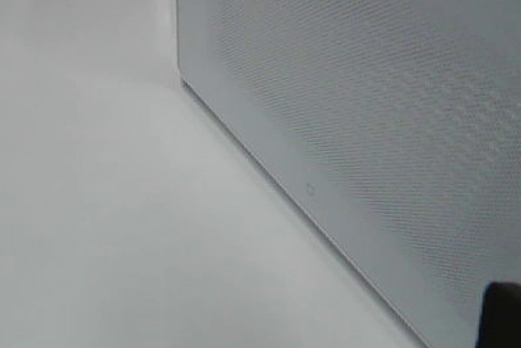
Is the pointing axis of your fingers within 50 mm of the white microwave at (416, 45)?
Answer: no
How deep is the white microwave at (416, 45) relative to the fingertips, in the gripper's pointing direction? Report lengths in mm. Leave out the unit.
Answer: 187
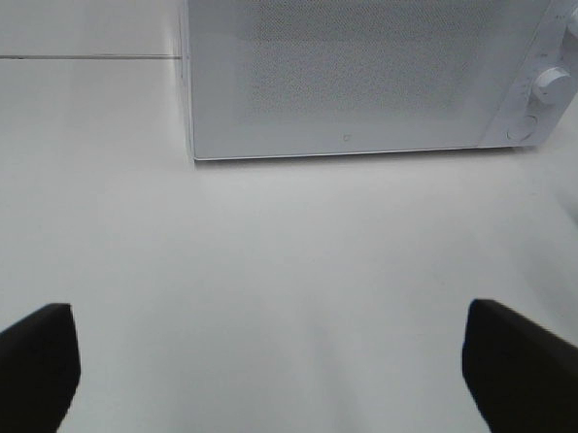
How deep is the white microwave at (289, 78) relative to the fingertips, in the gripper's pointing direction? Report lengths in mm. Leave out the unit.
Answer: 361
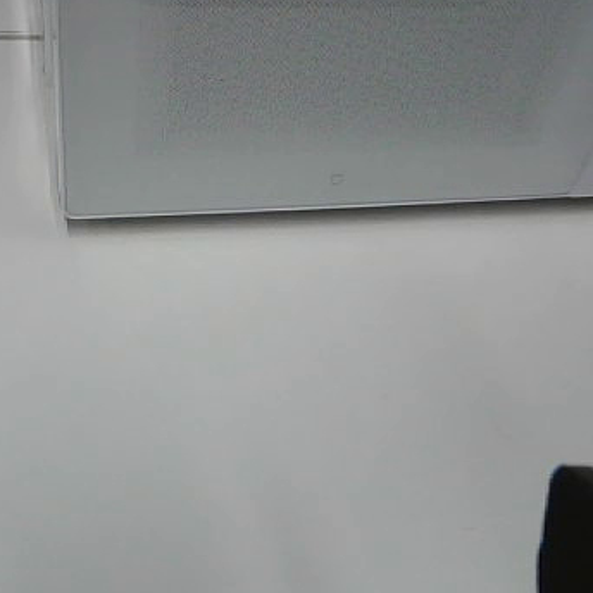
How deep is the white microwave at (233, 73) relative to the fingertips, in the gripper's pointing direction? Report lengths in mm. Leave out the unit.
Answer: 374
